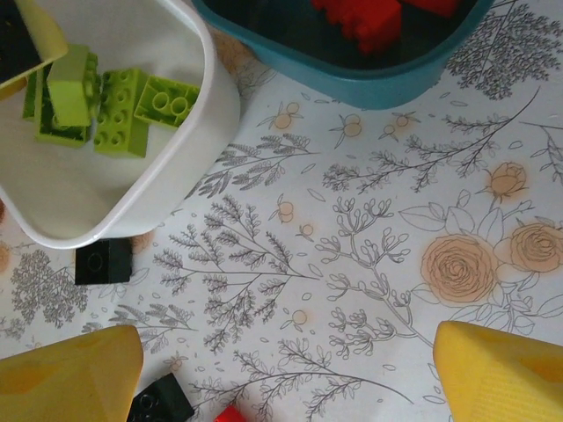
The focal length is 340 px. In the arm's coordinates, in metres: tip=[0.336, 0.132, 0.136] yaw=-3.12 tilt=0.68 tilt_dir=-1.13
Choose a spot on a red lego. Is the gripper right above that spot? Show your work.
Red lego: at (370, 22)
Spot straight below the gripper: (350, 302)
Error right in the picture ≈ 0.025 m
Error up in the picture ≈ 0.153 m
Picture right, in the arm's axes = (cos(yaw), sin(yaw)) = (cos(-3.12), sin(-3.12)) = (-1.000, -0.022)
Picture up, in the arm's axes = (-sin(yaw), cos(yaw)) = (0.022, -1.000)
Move = error right * picture right + error up * picture up = 0.025 * (-1.000, -0.022) + 0.153 * (0.022, -1.000) = (-0.022, -0.154) m
Goal = tip + move = (0.336, 0.132) + (-0.022, -0.154) = (0.314, -0.022) m
Distance to move = sqrt((-0.022)^2 + (-0.154)^2) = 0.156 m
Lined up (within 0.02 m)? 0.156 >= 0.02, so no
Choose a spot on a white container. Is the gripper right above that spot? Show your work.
White container: at (71, 198)
Spot straight below the gripper: (350, 302)
Error right in the picture ≈ -0.196 m
Error up in the picture ≈ 0.075 m
Picture right, in the arm's axes = (cos(yaw), sin(yaw)) = (cos(-3.12), sin(-3.12)) = (-1.000, -0.022)
Picture up, in the arm's axes = (-sin(yaw), cos(yaw)) = (0.022, -1.000)
Move = error right * picture right + error up * picture up = -0.196 * (-1.000, -0.022) + 0.075 * (0.022, -1.000) = (0.198, -0.071) m
Goal = tip + move = (0.336, 0.132) + (0.198, -0.071) = (0.534, 0.061) m
Distance to move = sqrt(0.198^2 + (-0.071)^2) = 0.210 m
Lined up (within 0.02 m)? 0.210 >= 0.02, so no
